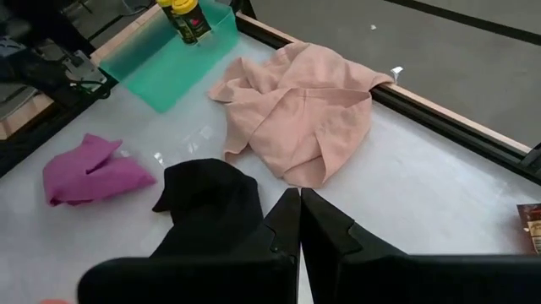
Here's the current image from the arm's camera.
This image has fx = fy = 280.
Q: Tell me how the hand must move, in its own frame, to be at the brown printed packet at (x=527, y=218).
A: right 26.5 cm, down 11.7 cm and forward 15.9 cm
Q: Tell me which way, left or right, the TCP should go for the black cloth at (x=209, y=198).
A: left
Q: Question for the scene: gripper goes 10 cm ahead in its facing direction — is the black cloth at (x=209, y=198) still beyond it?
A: yes
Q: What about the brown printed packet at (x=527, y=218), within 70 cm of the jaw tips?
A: yes
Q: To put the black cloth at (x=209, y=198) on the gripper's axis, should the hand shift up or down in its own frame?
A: down
